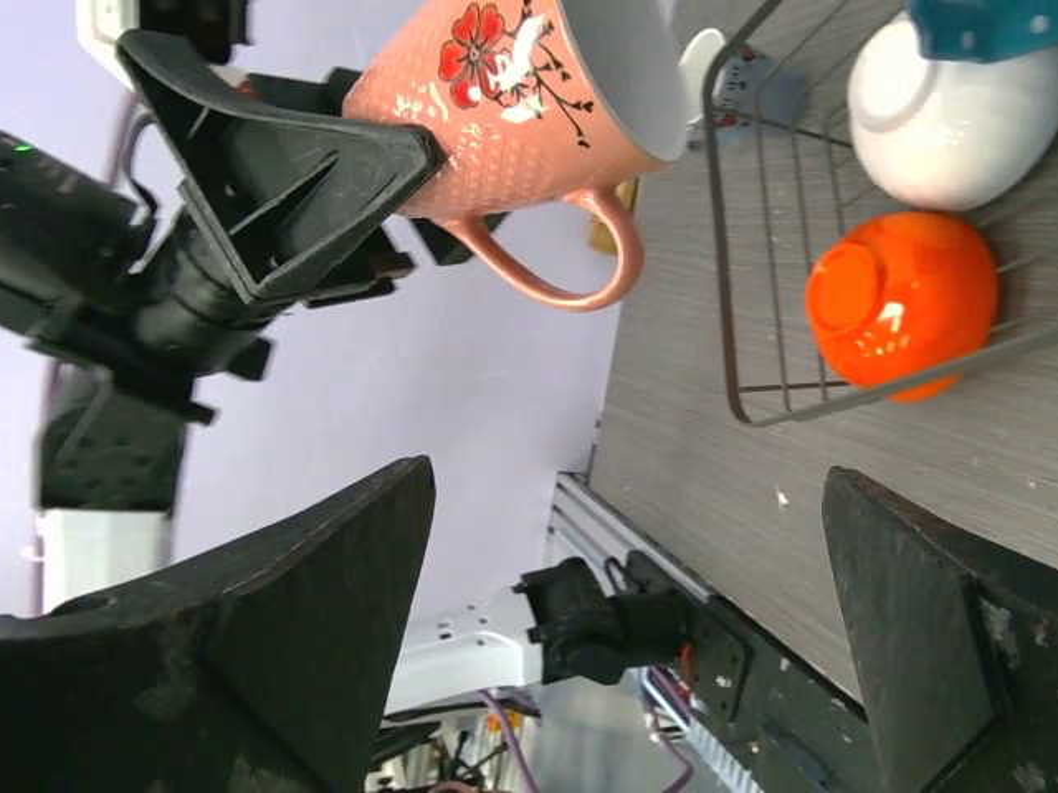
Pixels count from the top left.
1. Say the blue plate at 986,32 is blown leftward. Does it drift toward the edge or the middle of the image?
the middle
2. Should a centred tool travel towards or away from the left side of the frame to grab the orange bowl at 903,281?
away from
